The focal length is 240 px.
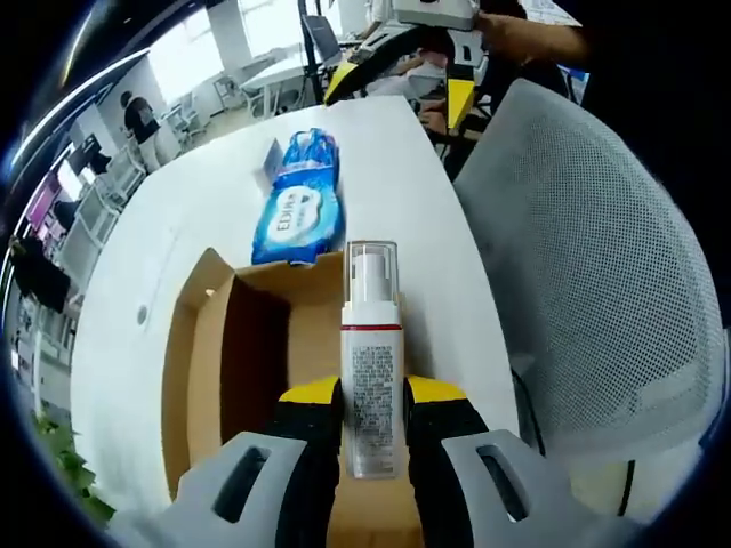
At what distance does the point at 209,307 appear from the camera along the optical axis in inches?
9.24

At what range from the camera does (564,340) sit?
0.603 feet

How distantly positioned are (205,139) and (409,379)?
427.6 cm

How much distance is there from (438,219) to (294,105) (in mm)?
2439

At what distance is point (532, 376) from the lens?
8.33 inches

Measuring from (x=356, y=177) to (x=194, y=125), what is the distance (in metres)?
4.774

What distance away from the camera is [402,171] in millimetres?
399

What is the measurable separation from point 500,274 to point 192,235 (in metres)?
0.546

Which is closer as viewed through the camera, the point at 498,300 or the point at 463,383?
the point at 463,383

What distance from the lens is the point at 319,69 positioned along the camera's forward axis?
63.0 cm

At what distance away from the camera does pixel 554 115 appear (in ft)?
0.583

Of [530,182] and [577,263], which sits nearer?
[577,263]

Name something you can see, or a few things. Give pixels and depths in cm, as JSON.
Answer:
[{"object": "blue wipes pack", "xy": [299, 206], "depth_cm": 33.0}]

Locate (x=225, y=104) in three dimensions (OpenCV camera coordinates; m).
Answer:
(-2.920, -3.271, 3.209)

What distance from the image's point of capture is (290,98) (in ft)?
6.183

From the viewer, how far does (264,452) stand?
50mm

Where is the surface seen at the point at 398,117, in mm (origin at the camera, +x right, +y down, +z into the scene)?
(61, -395, 527)

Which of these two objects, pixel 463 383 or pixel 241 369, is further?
pixel 463 383
